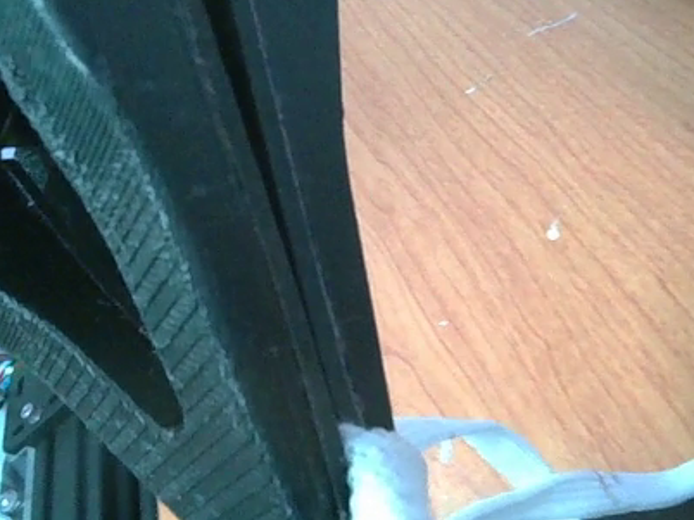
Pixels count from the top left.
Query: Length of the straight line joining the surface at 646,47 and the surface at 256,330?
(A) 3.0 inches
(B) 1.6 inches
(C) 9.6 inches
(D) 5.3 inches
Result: C
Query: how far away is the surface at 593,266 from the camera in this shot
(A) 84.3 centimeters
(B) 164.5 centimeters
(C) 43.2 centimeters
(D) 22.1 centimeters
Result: D
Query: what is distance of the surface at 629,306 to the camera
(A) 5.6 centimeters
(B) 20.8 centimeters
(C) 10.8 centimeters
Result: B
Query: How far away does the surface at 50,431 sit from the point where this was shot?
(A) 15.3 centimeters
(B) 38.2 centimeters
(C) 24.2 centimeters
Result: B
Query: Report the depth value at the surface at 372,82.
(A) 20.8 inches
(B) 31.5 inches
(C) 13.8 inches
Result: C
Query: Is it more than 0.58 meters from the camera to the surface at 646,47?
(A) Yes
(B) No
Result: B
